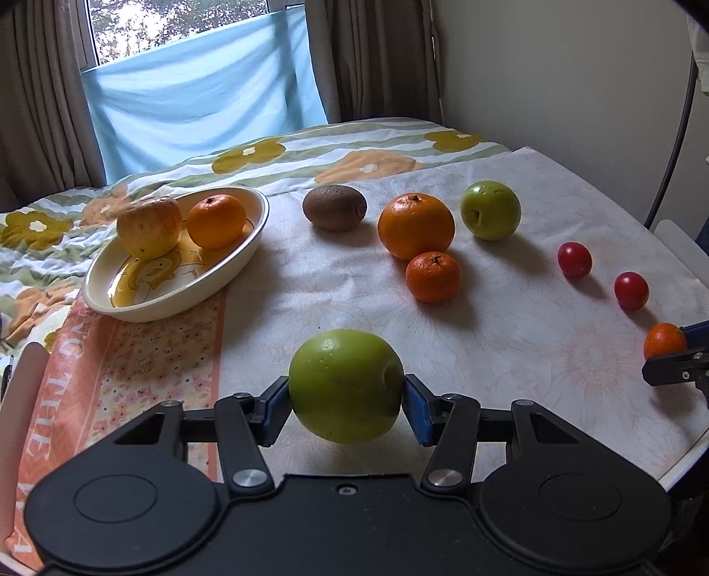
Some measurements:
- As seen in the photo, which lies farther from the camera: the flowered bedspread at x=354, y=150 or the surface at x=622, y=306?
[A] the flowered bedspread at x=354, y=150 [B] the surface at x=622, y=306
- [A]
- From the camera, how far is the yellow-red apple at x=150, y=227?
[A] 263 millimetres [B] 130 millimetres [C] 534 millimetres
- [A]
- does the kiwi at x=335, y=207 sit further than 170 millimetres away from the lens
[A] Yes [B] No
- [A]
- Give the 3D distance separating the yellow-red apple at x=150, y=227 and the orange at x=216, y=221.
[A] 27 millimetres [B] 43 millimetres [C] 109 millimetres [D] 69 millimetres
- [D]
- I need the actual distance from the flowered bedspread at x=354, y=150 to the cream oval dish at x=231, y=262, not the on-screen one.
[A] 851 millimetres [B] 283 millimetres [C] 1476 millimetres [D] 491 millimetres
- [A]
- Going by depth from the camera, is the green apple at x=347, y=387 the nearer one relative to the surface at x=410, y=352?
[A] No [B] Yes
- [B]
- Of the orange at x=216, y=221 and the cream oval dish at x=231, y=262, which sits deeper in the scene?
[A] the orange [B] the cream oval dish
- [A]
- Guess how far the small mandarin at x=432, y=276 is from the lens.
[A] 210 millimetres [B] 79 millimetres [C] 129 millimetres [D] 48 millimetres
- [A]
